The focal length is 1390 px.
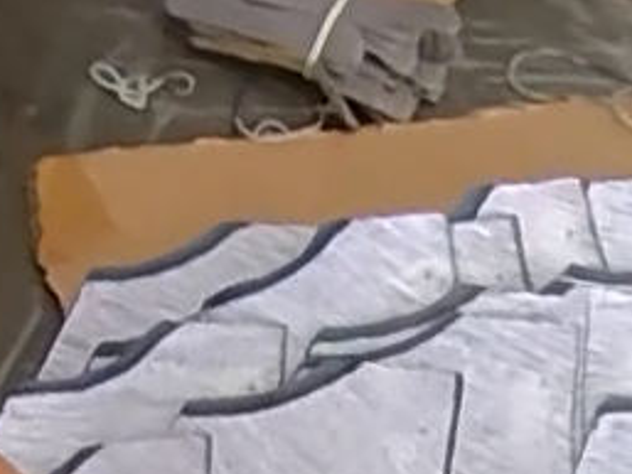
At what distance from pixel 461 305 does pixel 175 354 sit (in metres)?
0.093

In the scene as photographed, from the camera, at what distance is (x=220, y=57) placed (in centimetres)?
58.7

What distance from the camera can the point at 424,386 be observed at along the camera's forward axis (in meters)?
0.431

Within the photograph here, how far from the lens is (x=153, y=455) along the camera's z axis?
42.6 cm

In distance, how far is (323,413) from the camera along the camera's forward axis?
0.428 meters

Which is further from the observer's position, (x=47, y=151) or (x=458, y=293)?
(x=47, y=151)

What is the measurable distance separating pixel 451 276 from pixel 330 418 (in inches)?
2.78

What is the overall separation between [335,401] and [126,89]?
7.72 inches

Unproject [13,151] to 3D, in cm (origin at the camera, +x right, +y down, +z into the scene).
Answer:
(-11.6, -3.3, 54.3)

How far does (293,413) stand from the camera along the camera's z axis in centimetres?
42.9

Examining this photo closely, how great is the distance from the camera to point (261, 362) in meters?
0.443

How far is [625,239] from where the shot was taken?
0.487 meters

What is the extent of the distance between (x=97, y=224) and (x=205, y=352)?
0.090 m

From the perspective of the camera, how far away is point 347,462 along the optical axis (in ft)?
1.371

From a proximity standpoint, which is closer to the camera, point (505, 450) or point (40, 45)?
point (505, 450)

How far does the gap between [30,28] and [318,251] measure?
20.2 centimetres

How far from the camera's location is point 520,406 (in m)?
0.429

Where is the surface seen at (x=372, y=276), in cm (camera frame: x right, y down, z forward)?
(1.9, 1.3, 45.9)

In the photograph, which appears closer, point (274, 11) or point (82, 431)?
point (82, 431)

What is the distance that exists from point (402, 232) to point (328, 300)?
34mm

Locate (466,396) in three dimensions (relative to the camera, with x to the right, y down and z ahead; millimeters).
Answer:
(47, 50, 432)
